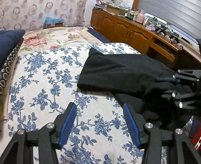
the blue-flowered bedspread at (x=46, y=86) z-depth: 23.4 cm
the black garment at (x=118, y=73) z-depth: 27.1 cm
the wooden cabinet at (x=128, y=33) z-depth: 145.6 cm
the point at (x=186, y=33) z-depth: 109.2 cm
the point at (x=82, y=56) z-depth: 36.1 cm
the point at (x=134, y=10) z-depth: 160.4 cm
